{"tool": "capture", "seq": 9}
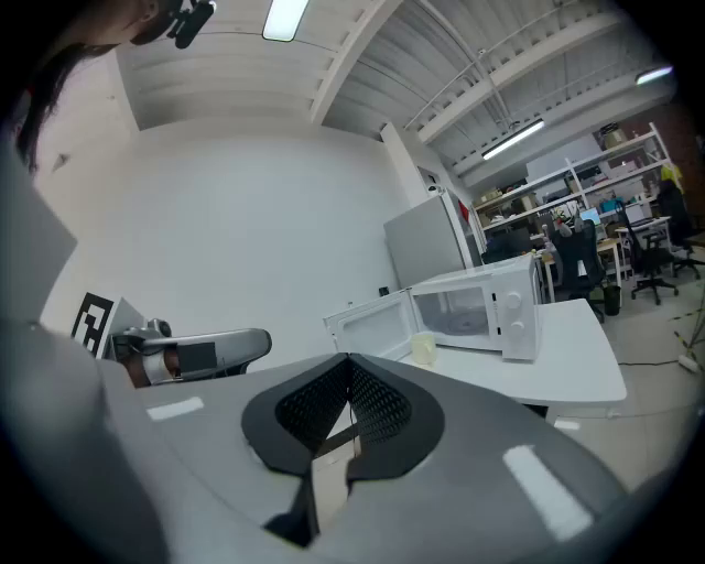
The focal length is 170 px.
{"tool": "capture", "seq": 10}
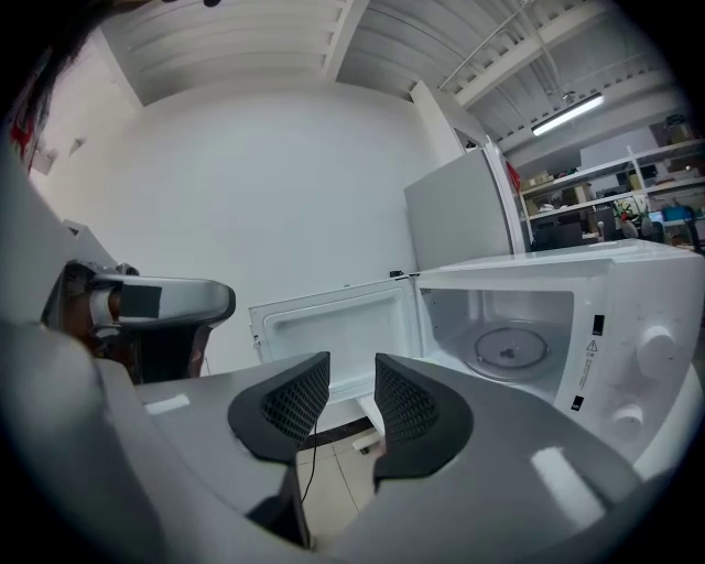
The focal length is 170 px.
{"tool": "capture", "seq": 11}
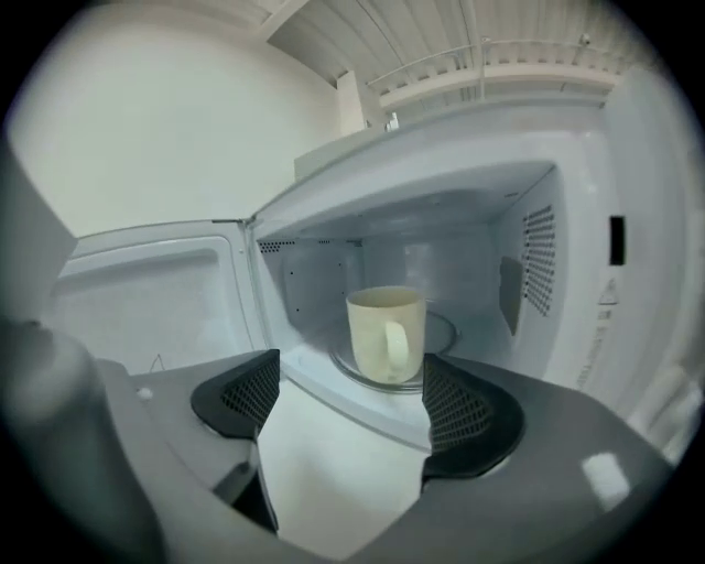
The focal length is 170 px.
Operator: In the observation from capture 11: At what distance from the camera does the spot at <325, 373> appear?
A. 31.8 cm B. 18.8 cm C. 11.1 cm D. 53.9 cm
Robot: B
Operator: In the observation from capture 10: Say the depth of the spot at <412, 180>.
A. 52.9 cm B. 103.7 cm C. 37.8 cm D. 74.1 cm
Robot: B
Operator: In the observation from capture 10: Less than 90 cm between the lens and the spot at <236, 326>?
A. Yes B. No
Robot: A
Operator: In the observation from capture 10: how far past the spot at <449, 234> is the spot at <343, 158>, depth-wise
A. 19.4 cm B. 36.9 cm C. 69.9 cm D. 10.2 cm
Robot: A
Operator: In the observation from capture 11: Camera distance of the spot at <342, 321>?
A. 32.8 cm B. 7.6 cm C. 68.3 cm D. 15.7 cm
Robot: A
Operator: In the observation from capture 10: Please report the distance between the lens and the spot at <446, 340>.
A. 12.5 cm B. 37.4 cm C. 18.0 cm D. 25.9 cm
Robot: B
